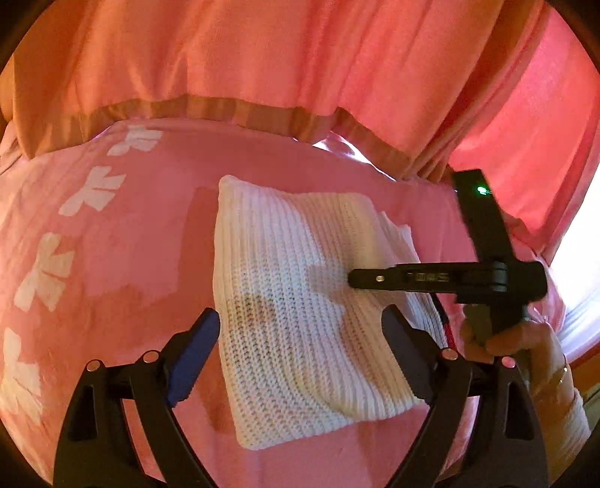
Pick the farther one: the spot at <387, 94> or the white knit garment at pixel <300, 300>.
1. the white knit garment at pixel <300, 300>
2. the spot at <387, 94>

2

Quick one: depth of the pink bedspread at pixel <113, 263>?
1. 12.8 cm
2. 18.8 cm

2

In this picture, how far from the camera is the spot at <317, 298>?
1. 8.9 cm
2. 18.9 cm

2

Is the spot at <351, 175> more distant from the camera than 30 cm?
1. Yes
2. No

1

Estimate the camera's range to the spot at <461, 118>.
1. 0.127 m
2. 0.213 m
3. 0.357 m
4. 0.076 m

3

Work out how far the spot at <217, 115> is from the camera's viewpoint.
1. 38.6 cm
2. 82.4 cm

1

